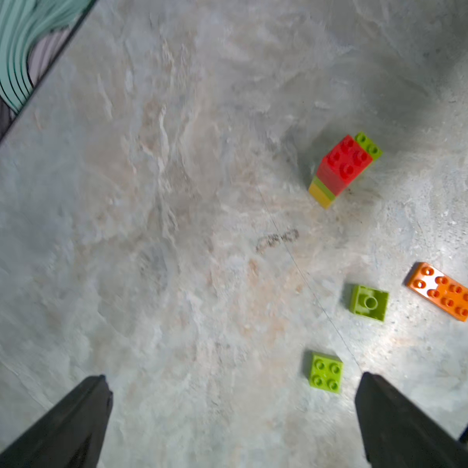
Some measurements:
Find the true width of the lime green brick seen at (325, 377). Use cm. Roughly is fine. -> 3 centimetres
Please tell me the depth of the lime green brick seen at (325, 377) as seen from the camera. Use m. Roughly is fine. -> 0.30 metres
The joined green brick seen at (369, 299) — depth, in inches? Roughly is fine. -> 12 inches
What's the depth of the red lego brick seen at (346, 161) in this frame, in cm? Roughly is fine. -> 24 centimetres
